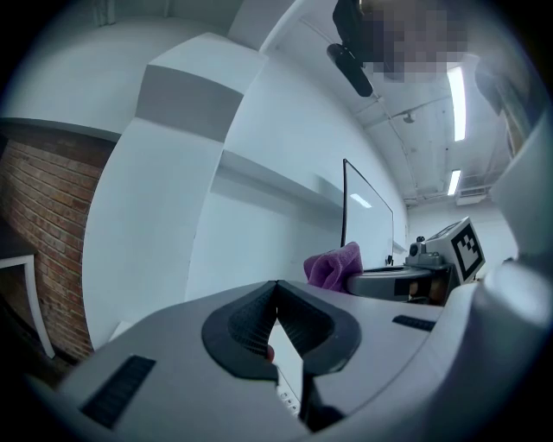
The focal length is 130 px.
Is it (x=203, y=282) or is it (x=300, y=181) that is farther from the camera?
(x=300, y=181)

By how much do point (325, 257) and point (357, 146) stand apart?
171.4 cm

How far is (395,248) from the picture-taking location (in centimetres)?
210.7

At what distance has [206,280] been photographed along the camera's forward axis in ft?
1.798

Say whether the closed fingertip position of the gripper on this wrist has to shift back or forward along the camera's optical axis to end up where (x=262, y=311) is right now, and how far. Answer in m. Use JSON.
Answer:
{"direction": "back", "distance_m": 0.026}

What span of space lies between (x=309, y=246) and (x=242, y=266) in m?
0.487

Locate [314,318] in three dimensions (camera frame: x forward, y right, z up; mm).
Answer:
(66, 23, -60)

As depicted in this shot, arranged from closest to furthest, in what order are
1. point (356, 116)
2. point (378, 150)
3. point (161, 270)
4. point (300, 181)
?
point (161, 270) → point (300, 181) → point (356, 116) → point (378, 150)

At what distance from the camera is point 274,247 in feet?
2.456

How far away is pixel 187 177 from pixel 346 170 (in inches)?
31.84

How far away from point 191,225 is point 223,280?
35.4cm

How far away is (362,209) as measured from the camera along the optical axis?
772 mm

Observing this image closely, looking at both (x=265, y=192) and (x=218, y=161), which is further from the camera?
(x=265, y=192)

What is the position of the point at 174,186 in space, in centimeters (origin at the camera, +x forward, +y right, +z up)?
(36.1, -33.1, 10.6)

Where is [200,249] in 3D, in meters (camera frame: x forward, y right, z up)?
(0.547, -0.350, -0.144)

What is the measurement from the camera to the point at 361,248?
0.722 metres

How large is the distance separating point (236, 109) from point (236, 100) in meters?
0.032

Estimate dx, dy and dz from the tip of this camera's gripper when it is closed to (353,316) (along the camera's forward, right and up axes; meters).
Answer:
(-0.057, 0.033, 0.002)

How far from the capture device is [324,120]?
952mm

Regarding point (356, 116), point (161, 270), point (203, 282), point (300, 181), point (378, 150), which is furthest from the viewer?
point (378, 150)

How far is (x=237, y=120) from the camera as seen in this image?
52.2cm

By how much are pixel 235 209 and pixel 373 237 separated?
0.992 meters

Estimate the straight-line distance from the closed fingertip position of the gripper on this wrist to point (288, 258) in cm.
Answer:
71.5

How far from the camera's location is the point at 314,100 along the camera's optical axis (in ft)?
3.078

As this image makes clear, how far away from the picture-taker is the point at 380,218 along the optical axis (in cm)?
97.4

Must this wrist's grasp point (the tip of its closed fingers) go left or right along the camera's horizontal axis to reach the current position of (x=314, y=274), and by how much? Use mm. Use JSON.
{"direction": "right", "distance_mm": 35}

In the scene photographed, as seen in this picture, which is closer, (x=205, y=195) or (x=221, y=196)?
(x=205, y=195)
